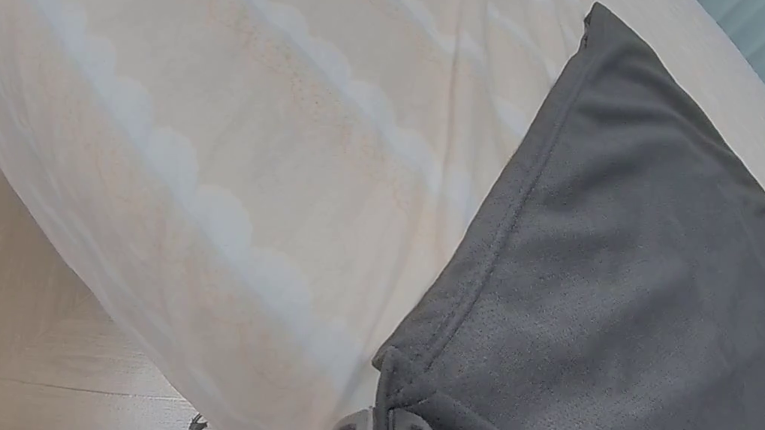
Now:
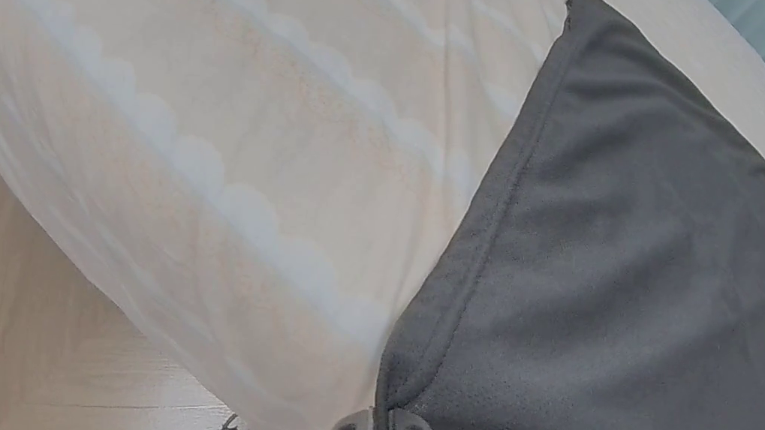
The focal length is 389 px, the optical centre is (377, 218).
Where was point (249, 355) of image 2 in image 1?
[212, 368]
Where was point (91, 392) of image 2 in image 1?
[62, 373]
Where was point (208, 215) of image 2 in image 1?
[177, 216]
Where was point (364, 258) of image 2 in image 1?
[342, 279]
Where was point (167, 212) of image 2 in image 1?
[136, 208]
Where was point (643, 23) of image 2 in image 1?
[659, 49]
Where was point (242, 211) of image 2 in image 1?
[214, 215]
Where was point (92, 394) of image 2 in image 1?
[64, 375]
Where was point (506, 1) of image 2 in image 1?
[522, 12]
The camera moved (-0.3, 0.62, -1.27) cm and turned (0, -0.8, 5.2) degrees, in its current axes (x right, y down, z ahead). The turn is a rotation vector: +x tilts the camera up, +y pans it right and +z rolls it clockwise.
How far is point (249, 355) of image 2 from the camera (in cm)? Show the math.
Same point in image 1: (212, 368)
Lens distortion: too large to triangulate
Estimated depth ~ 14.5 cm
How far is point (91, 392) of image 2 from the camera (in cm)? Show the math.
Same point in image 1: (62, 373)
Lens distortion: too large to triangulate
Estimated depth ~ 40.4 cm
